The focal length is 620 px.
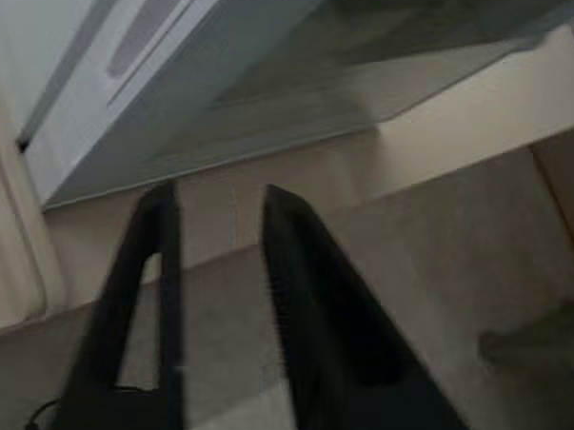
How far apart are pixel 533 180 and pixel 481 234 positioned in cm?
37.7

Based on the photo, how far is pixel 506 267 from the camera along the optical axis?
7.202ft

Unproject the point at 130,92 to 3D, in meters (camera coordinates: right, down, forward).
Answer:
(-0.075, -0.059, 0.289)

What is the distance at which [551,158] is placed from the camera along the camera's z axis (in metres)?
2.376

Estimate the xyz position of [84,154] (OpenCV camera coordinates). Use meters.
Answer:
(-0.119, -0.036, 0.347)

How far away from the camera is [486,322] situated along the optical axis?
81.66 inches

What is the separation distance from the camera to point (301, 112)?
466 mm

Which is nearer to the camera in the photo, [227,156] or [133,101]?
[133,101]

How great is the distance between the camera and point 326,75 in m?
0.393

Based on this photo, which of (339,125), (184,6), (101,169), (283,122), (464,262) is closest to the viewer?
(184,6)

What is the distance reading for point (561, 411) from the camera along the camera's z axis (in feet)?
7.087

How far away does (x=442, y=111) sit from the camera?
0.746 meters

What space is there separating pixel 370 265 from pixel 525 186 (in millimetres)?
810

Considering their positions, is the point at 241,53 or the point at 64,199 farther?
the point at 64,199

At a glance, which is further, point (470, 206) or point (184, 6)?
point (470, 206)

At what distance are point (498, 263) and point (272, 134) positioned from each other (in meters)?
1.824

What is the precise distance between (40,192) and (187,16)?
229 mm

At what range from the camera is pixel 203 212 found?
0.518m

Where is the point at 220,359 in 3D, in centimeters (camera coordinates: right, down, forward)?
(-16.5, 35.2, 149.1)

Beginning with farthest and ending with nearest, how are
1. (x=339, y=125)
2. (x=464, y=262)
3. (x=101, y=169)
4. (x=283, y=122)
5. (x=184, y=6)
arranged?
(x=464, y=262), (x=339, y=125), (x=283, y=122), (x=101, y=169), (x=184, y=6)

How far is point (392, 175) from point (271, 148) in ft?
0.522

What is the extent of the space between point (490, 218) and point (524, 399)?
0.586 metres

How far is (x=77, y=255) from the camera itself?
442 millimetres
